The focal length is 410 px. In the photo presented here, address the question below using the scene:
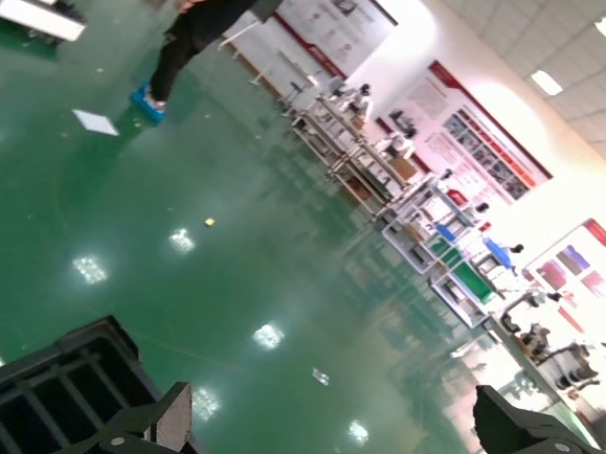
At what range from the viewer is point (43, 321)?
142.6 cm

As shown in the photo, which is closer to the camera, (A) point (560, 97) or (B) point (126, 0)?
(B) point (126, 0)

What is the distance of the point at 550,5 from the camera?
178.53 inches

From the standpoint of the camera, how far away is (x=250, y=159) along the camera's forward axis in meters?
4.338

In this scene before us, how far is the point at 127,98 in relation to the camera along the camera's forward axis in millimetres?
3176

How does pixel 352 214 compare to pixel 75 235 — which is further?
pixel 352 214

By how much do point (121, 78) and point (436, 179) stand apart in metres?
4.588

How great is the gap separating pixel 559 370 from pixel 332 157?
4180 millimetres

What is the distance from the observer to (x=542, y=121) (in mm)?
6231

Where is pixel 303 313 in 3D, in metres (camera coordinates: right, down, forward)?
(0.001, 0.598, 2.856)

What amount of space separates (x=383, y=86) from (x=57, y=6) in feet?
16.240

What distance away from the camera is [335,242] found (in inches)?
174.72

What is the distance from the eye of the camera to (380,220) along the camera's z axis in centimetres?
656.7

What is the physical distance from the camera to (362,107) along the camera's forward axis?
647.9 centimetres

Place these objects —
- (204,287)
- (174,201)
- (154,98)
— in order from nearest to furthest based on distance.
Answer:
(204,287)
(174,201)
(154,98)

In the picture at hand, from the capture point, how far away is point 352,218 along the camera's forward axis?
573.2 cm

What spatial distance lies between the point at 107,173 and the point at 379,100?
17.172 feet

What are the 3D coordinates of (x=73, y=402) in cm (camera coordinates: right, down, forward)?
(-24.9, 19.1, 44.7)

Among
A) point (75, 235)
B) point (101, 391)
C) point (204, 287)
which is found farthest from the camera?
point (204, 287)

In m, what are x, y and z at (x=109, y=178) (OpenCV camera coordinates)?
(-1.084, -0.273, 2.300)

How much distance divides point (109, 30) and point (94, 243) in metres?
3.025

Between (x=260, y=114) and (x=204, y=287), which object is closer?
(x=204, y=287)

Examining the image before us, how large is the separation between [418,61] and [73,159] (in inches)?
225.70
